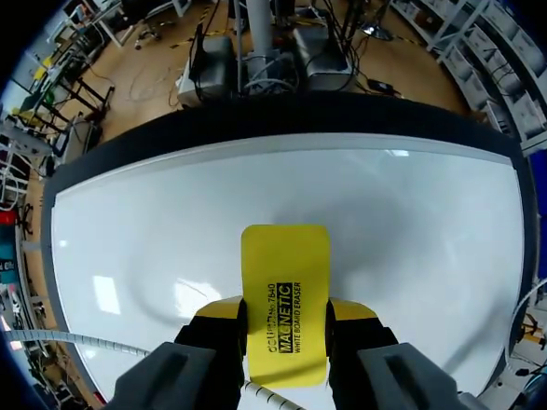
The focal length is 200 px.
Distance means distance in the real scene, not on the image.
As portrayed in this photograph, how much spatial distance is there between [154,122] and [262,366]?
0.25 m

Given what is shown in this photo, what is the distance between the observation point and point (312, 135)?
16.7 centimetres

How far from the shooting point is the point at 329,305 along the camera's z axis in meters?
0.09

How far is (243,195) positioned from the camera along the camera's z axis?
6.38 inches

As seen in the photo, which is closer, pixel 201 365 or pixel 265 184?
pixel 201 365

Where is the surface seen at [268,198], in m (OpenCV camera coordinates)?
(-0.004, -0.005, 0.160)

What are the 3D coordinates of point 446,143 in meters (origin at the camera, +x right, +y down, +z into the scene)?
(0.207, -0.080, 0.159)

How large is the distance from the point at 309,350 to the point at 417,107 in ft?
0.89

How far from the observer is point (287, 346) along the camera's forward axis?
0.270 feet

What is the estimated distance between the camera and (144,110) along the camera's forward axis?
1109 mm

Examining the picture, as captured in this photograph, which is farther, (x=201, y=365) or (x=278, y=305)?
(x=278, y=305)

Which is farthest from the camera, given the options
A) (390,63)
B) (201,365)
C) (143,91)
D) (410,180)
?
(143,91)

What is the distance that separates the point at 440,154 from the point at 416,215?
0.288 feet

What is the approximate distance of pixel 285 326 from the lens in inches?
3.34

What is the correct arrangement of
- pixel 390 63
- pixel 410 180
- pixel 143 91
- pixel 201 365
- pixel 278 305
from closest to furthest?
pixel 201 365 < pixel 278 305 < pixel 410 180 < pixel 390 63 < pixel 143 91

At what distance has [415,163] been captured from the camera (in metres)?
0.16

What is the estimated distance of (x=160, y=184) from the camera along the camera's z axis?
0.555 ft

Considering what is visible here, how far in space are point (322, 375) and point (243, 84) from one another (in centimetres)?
85.4

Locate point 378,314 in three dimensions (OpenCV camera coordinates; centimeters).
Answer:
(9.4, 9.9, 13.9)

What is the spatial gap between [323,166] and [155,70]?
1.89 meters

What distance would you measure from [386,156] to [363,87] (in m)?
1.22

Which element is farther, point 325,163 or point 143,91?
point 143,91

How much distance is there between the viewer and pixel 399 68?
1.04 meters
